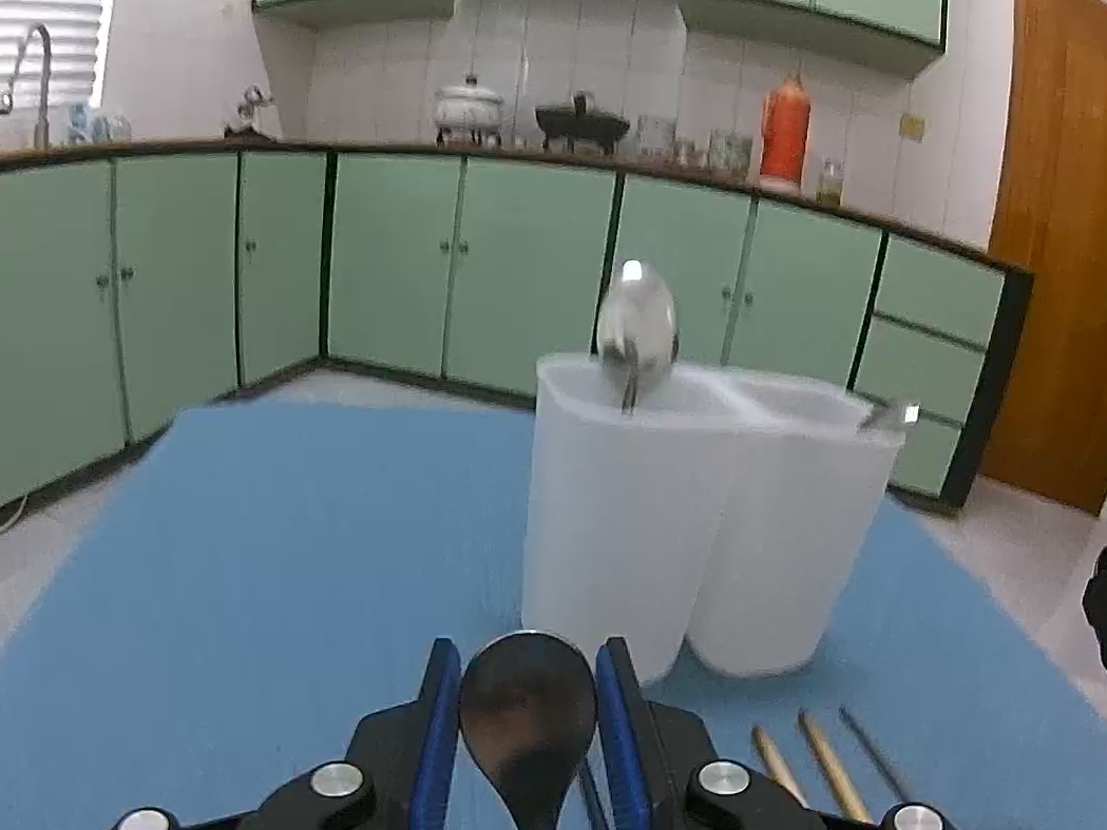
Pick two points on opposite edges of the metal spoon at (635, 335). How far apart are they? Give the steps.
Real size ~ 3.5 cm
Edges: (596, 335), (678, 335)
Apparent size = 678 - 596 = 82 px
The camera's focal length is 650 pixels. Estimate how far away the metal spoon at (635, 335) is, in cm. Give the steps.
Distance = focal length * real size / apparent size = 650 * 3.5 / 82 = 27.7 cm
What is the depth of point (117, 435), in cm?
132.3
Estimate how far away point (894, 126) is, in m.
1.668
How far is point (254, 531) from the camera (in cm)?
32.8
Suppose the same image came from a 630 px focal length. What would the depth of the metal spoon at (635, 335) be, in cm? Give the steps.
Distance = focal length * real size / apparent size = 630 * 3.5 / 82 = 26.9 cm
